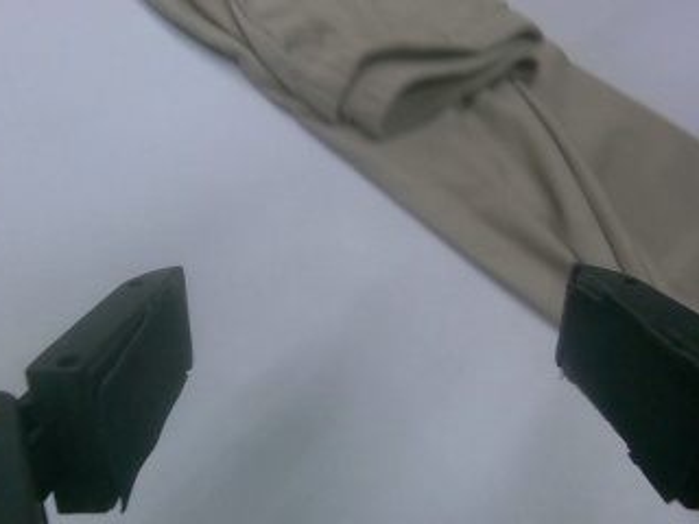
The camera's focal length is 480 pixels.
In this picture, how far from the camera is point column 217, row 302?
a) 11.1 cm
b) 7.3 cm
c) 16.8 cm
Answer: c
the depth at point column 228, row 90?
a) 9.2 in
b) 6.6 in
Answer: a
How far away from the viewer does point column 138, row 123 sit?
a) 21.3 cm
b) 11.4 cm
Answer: a
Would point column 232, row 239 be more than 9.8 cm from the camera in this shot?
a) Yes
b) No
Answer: a
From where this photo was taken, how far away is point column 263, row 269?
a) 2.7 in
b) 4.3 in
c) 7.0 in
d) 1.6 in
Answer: c
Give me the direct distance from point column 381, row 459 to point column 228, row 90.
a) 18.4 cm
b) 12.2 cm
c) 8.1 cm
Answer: a
